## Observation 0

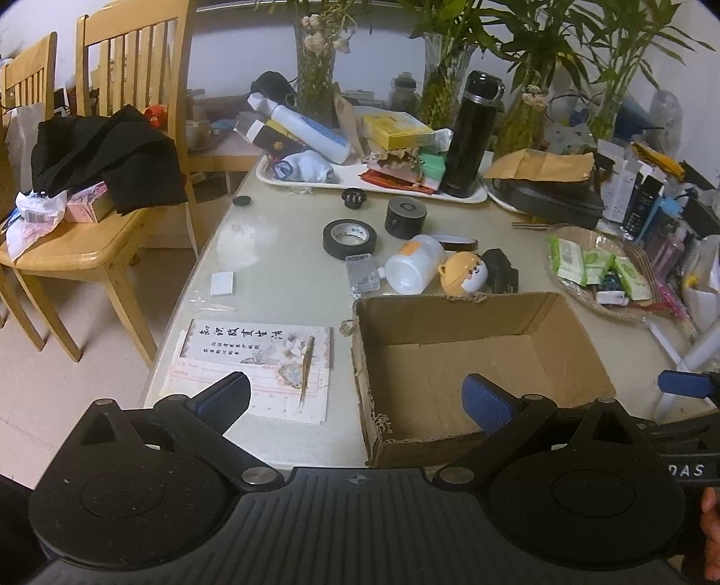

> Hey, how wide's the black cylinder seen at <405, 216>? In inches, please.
approximately 2.2 inches
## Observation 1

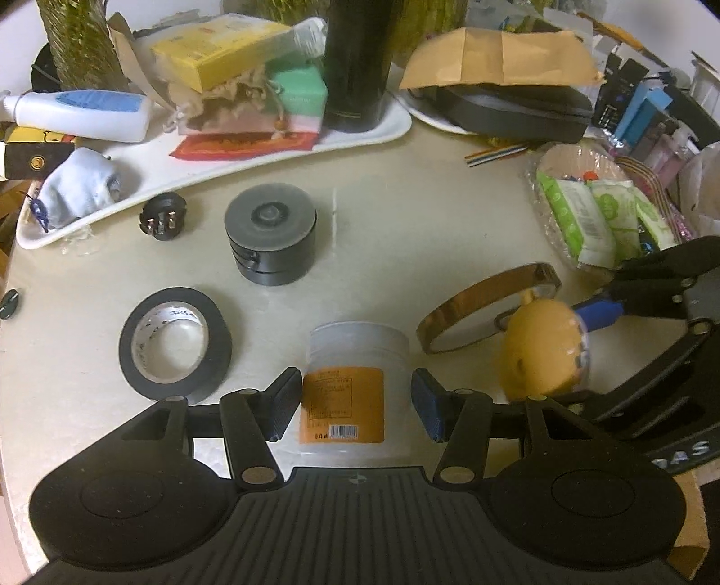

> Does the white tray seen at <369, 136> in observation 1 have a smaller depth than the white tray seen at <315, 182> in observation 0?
yes
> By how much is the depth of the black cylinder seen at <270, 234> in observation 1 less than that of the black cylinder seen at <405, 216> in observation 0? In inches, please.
10.3 inches
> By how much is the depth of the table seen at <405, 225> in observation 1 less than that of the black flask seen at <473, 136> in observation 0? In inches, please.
9.5 inches
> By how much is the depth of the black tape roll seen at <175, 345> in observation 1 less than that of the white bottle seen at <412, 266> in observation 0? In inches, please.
6.8 inches
